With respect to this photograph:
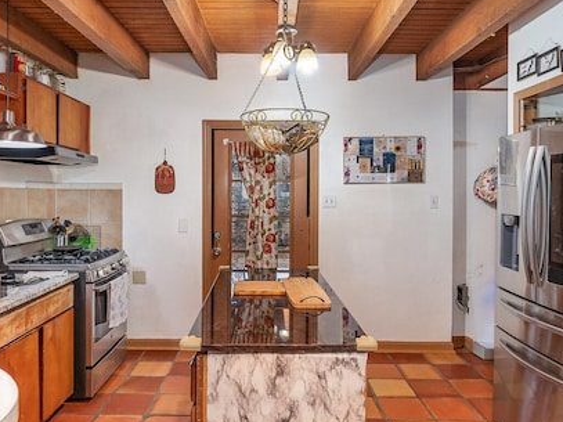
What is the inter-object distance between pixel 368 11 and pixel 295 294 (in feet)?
6.53

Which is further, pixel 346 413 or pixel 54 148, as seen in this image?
pixel 54 148

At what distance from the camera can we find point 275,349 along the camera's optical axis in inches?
65.6

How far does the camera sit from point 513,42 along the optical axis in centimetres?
279

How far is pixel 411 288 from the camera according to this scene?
409 cm

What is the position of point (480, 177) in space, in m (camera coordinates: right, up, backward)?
(1.70, 0.29, -3.97)

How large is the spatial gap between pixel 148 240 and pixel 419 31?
280 cm

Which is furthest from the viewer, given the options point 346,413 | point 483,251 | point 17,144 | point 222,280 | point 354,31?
point 483,251

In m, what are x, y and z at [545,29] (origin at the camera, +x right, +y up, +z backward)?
(1.42, 0.98, -2.48)

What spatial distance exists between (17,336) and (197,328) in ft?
3.65

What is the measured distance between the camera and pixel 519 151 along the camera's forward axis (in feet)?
8.15

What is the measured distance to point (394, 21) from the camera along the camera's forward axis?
2.59 meters

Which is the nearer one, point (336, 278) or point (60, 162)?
point (60, 162)

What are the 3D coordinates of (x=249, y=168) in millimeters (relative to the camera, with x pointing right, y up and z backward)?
(-289, 388, -4073)

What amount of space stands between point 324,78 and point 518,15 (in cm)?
166

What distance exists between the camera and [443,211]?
406 cm

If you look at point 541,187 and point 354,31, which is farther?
point 354,31

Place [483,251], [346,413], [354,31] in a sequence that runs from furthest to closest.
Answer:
1. [483,251]
2. [354,31]
3. [346,413]

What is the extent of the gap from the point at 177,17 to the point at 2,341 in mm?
1893

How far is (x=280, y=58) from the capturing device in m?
2.32

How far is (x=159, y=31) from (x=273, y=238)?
1.96 m

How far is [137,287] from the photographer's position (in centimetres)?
403

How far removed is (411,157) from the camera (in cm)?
402
